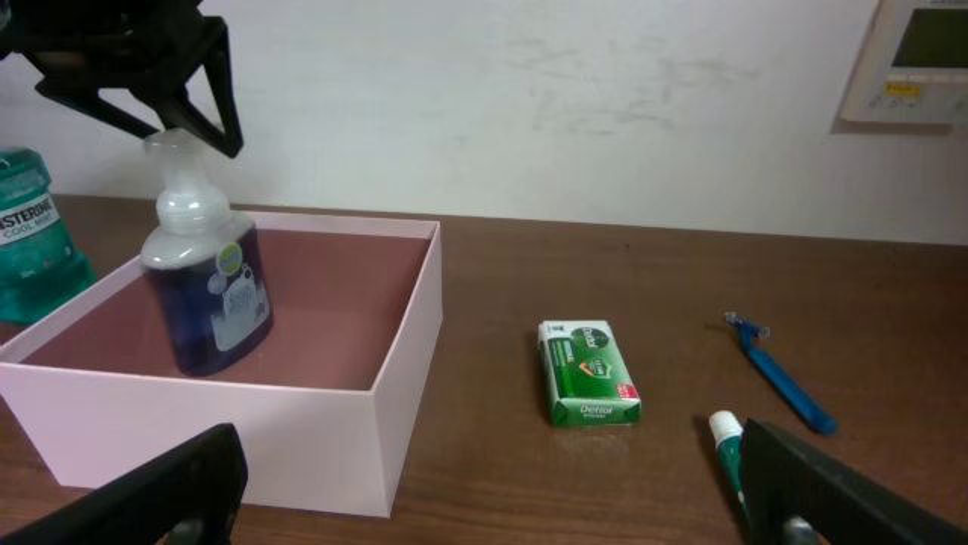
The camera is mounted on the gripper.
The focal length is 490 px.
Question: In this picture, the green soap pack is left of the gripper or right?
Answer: Right.

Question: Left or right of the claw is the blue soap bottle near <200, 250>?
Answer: Left.

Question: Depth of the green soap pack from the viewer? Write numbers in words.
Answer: Thirty-one centimetres.

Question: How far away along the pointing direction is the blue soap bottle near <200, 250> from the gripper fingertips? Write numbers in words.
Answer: Twenty-two centimetres.

